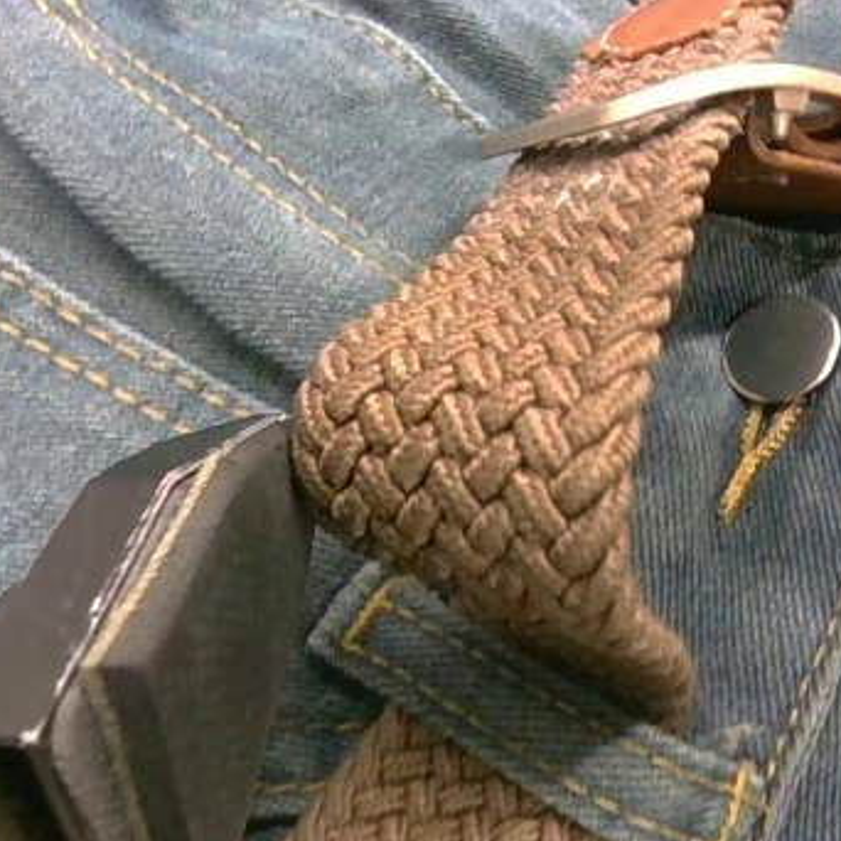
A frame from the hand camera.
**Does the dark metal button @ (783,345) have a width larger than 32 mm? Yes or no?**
no

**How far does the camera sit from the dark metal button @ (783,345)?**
13 cm

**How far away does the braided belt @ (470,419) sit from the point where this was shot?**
8 cm

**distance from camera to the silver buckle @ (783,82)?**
12 cm

